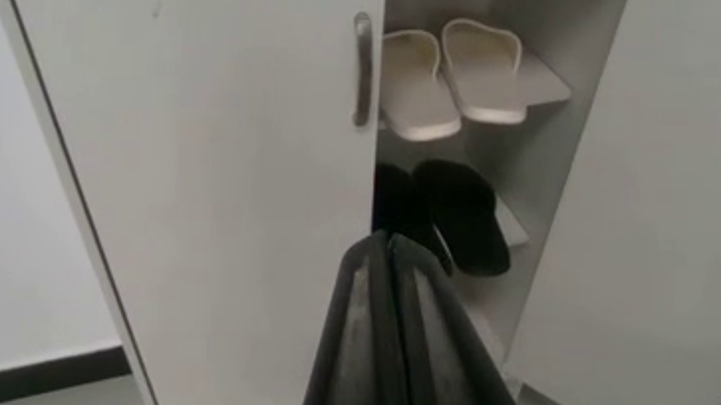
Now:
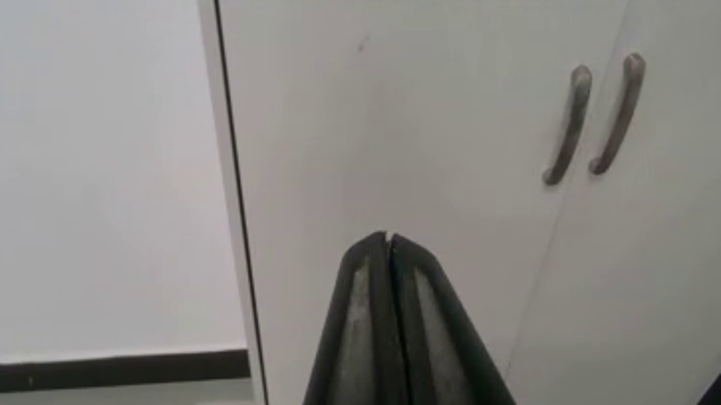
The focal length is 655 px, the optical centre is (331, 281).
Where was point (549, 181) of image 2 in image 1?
[358, 123]
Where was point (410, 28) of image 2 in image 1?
out of view
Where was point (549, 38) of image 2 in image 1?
out of view
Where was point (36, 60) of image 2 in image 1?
out of view
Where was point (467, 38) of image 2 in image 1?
out of view
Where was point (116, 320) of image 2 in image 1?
out of view
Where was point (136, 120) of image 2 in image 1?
out of view
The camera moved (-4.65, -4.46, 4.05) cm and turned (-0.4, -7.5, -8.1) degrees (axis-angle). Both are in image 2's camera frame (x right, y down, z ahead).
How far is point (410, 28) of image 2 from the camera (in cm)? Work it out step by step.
Same point in image 1: out of view, so can't triangulate
Estimated depth ~ 35.5 cm
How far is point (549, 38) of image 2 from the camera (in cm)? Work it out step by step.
Same point in image 1: out of view, so can't triangulate
Estimated depth ~ 36.7 cm
